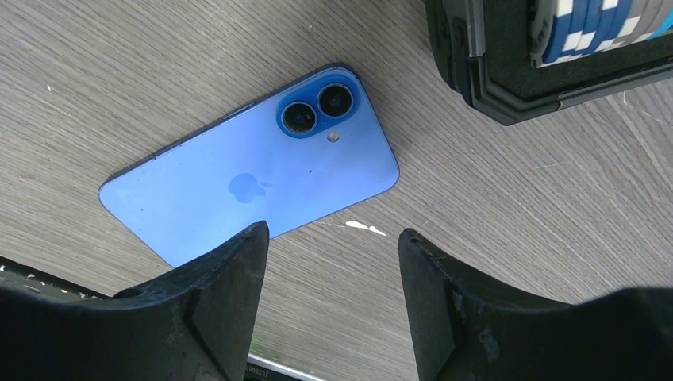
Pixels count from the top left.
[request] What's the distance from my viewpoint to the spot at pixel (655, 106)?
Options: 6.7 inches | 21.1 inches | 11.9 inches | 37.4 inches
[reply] 6.7 inches
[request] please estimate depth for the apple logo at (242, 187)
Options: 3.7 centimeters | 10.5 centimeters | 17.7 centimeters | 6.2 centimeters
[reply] 17.7 centimeters
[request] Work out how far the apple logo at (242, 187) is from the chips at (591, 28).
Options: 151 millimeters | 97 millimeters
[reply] 151 millimeters
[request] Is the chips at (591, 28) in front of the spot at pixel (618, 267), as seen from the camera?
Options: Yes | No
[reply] Yes
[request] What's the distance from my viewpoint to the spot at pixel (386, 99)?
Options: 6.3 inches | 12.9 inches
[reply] 6.3 inches
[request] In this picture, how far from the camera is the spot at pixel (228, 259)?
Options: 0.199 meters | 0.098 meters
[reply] 0.098 meters
